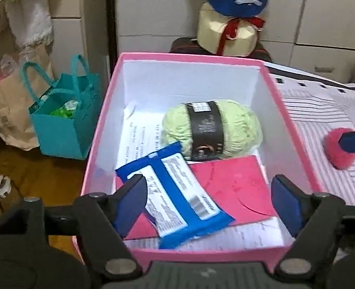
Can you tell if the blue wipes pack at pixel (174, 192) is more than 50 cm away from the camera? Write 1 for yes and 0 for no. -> 0
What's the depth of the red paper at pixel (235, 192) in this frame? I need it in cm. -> The depth is 33.7 cm.
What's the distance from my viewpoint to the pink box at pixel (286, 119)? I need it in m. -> It's roughly 0.321 m from the lens.
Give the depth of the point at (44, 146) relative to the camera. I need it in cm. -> The depth is 100.5 cm.
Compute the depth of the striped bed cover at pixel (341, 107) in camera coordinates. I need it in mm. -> 518 mm from the camera.
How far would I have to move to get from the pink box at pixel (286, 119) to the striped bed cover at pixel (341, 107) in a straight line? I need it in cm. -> Approximately 28.3 cm.
